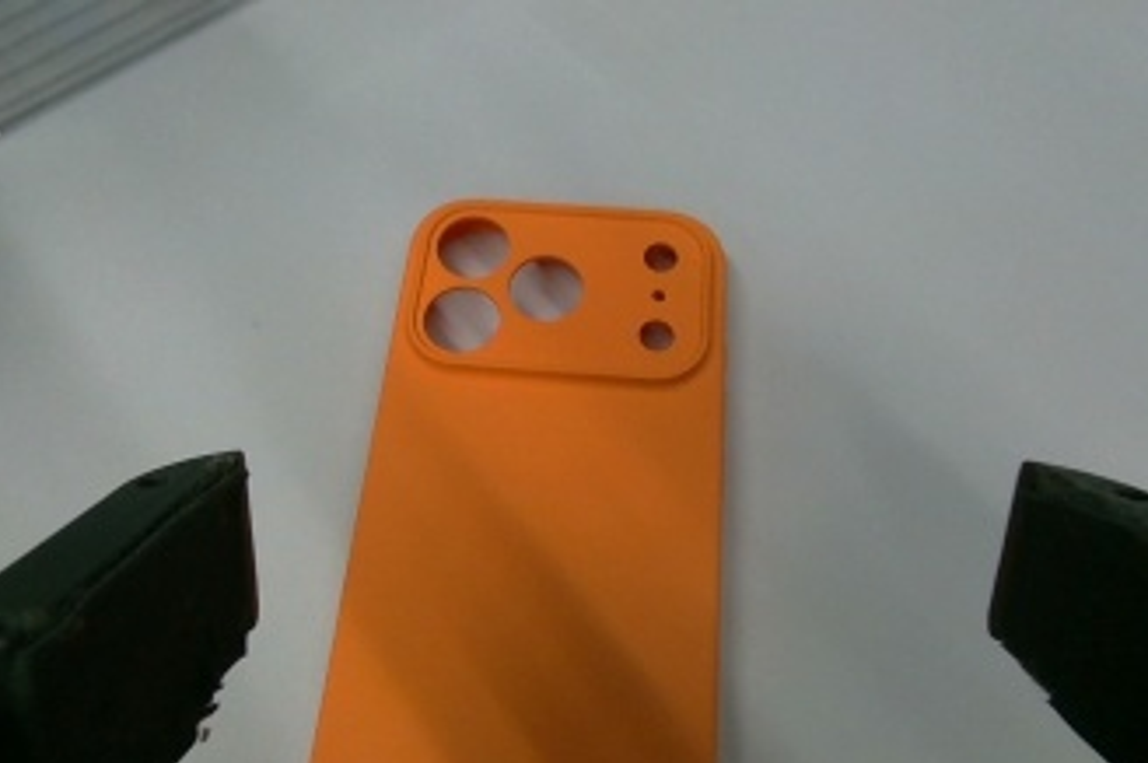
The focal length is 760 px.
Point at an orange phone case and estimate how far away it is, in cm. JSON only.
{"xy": [540, 526], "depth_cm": 15.4}
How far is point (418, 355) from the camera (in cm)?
16.9
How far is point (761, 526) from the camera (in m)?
0.164
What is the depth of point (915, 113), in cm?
20.4
